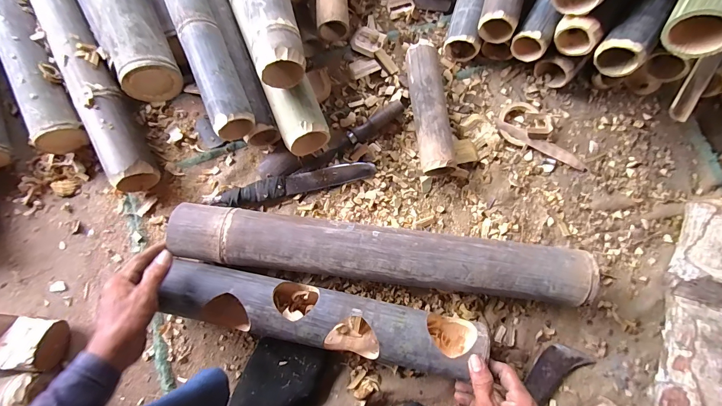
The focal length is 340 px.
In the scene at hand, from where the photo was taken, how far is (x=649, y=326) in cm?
53.7

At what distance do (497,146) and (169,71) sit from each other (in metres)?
0.53

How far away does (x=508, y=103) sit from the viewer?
60.1 centimetres

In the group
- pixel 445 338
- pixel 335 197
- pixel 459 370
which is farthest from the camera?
pixel 335 197

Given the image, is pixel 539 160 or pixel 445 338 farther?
pixel 539 160

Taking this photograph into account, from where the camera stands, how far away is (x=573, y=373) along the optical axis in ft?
1.73

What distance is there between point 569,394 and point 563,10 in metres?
0.58

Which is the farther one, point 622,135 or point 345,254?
point 622,135

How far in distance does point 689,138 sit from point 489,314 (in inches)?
18.59

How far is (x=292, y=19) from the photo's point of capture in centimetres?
48.3

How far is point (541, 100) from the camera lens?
606mm

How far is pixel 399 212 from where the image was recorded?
574 mm

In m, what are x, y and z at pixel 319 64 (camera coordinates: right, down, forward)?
(-0.077, -0.255, 0.625)

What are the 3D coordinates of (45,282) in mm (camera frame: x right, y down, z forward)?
(-509, 127, 548)

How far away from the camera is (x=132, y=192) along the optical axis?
1.852 feet

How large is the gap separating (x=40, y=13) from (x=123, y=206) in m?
0.35

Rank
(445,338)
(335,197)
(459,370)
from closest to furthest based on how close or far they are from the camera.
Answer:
(459,370)
(445,338)
(335,197)

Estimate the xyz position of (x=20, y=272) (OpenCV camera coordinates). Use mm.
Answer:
(-548, 112, 547)

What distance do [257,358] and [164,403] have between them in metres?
0.28

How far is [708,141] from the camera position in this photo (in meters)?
0.59

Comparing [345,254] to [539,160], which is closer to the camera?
[345,254]

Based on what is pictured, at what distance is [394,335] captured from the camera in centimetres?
45.9

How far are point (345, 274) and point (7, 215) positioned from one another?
571 mm
